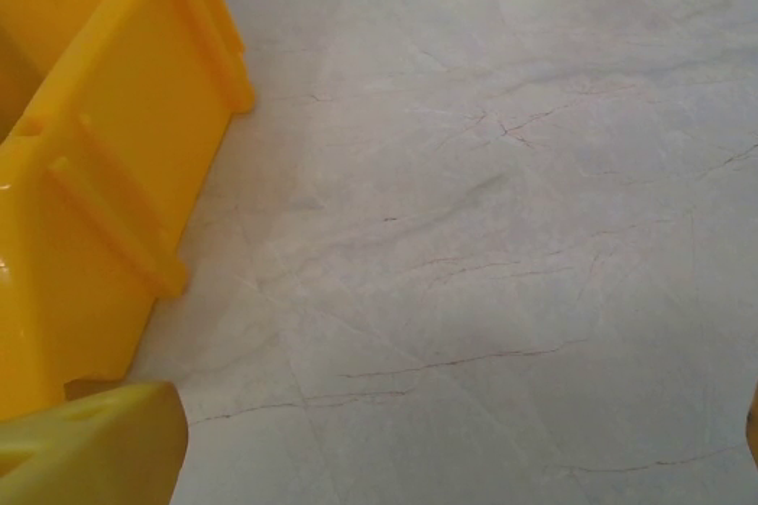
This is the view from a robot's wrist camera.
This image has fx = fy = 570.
- Find the gripper displacement, left-right and up-down in the camera view, that aligns it with the orange-yellow bin near (87, 136). (Unit: centimetres)
- Left by 9.7cm / up by 2.2cm
- If the gripper moves 10cm in the direction it points, is it still short of the orange-yellow bin near (87, 136), or not? True or false?
- False
